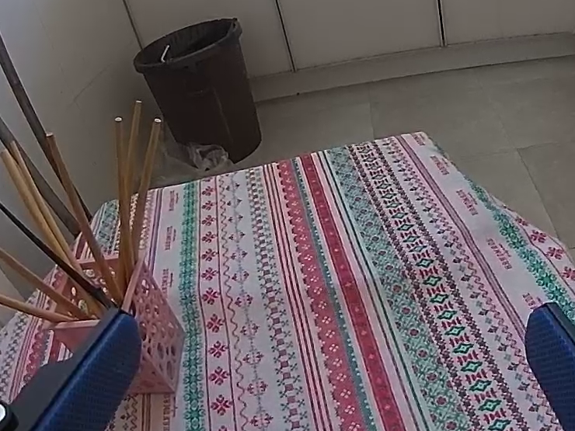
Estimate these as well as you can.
Which side of centre would the dark bin near [193, 67] appear on in a copy of this photo wrongly mirrored left-to-right twice, left or right? left
Which side of centre would the dark bin near [193, 67] appear on in a copy of this photo wrongly mirrored left-to-right twice, left or right? left
